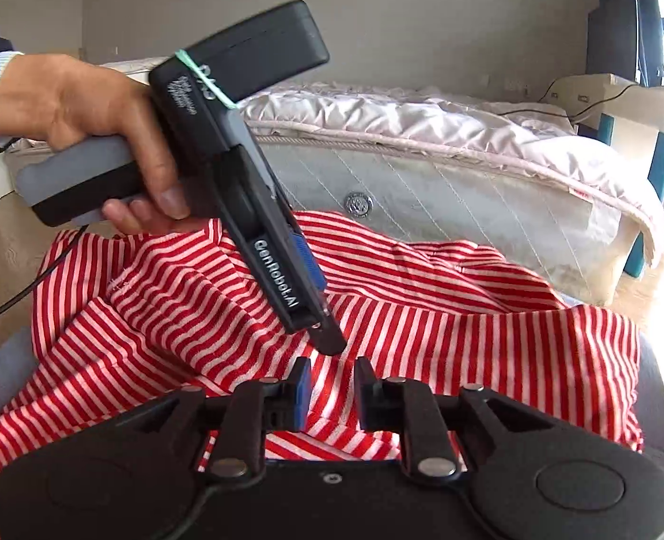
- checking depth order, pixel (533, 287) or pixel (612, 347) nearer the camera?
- pixel (612, 347)
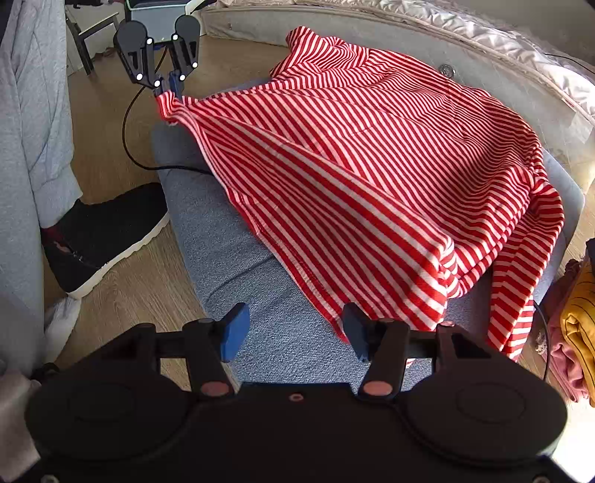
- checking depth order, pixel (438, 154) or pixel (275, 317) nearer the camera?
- pixel (275, 317)
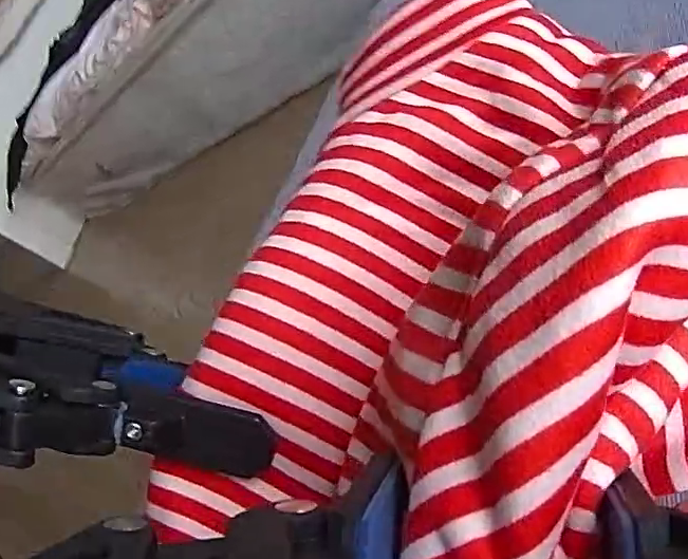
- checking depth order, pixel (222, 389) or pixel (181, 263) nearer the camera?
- pixel (222, 389)
